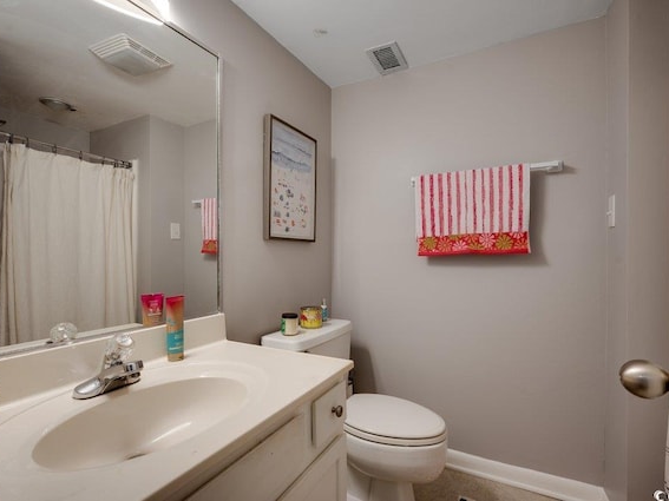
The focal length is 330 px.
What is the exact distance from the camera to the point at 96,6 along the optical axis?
2.89ft

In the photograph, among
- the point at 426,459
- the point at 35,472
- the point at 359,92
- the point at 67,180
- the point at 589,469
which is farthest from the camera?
the point at 359,92

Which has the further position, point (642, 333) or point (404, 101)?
point (404, 101)

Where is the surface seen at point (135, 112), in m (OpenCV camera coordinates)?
(-0.62, -0.43, 0.98)

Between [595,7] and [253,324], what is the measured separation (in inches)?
77.9

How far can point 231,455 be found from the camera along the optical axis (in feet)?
1.84

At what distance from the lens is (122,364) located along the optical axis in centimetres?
78

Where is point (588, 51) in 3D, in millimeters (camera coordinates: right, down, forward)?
(1121, -884, 1490)

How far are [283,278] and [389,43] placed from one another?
126 centimetres

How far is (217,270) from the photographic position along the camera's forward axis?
1240 mm

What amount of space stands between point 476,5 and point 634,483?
1.93 metres

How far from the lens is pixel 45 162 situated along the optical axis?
2.55 feet

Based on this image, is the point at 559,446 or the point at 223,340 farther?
the point at 559,446

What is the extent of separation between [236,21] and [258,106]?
333 millimetres

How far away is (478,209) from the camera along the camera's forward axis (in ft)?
5.27

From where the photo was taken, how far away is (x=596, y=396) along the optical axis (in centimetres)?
148

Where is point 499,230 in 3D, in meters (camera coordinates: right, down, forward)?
(0.77, -0.09, 1.57)

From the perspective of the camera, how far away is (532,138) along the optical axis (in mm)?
1583

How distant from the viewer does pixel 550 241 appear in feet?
5.09

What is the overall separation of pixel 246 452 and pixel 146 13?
127 cm

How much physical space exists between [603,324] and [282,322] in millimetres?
1402

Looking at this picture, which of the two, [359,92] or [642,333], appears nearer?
[642,333]

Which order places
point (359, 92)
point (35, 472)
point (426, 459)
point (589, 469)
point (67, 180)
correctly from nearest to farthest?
point (35, 472), point (67, 180), point (426, 459), point (589, 469), point (359, 92)
